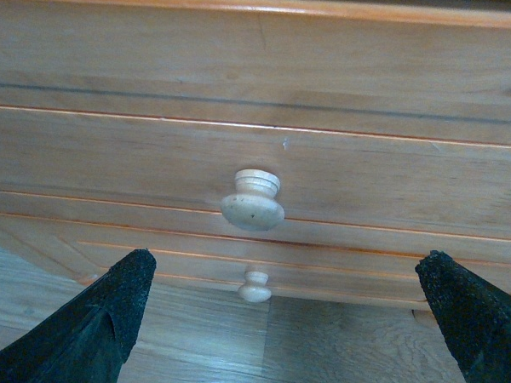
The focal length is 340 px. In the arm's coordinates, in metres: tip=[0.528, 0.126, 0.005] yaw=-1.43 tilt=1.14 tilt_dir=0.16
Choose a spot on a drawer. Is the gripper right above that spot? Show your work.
Drawer: at (378, 166)
Going straight down, the gripper lands at: (266, 379)
Error right in the image ≈ 0.036 m
Error up in the image ≈ 0.035 m
Image right, in the arm's axes = (cos(yaw), sin(yaw)) = (cos(-1.43), sin(-1.43)) = (0.140, -0.990)
Image up, in the arm's axes = (-sin(yaw), cos(yaw)) = (0.990, 0.140)
Move = error right × image right + error up × image up = 0.036 × (0.140, -0.990) + 0.035 × (0.990, 0.140) = (0.040, -0.031) m
New position = tip + move = (0.528, 0.126) + (0.040, -0.031) = (0.568, 0.095) m
Length of the move = √(0.040² + (-0.031)²) = 0.051 m
Lined up (within 0.02 m)? 0.051 ≥ 0.02, so no
